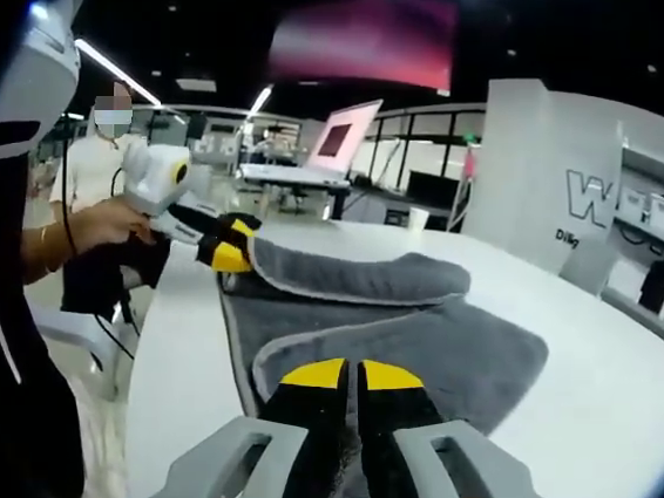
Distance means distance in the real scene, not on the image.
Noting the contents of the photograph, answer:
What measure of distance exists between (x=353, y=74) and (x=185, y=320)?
0.696m

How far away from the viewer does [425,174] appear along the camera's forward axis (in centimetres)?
347.9

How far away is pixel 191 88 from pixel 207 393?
5.745 m

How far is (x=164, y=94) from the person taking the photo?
12.286 ft

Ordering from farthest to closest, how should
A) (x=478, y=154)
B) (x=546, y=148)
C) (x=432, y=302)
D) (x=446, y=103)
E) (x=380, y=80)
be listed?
(x=446, y=103) → (x=478, y=154) → (x=546, y=148) → (x=380, y=80) → (x=432, y=302)

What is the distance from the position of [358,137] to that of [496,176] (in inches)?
104.61

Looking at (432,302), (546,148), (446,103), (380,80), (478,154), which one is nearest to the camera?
(432,302)

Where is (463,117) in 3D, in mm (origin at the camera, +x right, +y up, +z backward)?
(2175, 2194, -3311)

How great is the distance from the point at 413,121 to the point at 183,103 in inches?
200.26

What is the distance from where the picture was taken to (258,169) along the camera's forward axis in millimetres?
615

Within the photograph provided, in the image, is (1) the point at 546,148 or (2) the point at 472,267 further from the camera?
(1) the point at 546,148

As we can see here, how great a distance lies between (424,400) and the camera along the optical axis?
6.9cm

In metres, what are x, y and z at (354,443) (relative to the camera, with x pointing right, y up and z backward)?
(0.013, -0.126, -0.125)

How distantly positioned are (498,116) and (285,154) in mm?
4010

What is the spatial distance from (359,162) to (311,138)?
1.277m

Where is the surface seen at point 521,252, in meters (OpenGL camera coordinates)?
(2.106, -0.045, -2.201)

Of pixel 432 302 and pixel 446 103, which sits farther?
pixel 446 103

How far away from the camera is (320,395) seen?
7.5 centimetres

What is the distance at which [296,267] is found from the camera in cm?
28.2

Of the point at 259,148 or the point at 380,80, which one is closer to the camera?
the point at 380,80

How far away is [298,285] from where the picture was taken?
28.1cm

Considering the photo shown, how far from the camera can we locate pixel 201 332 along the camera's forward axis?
20.1cm

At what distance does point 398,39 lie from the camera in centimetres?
48.7
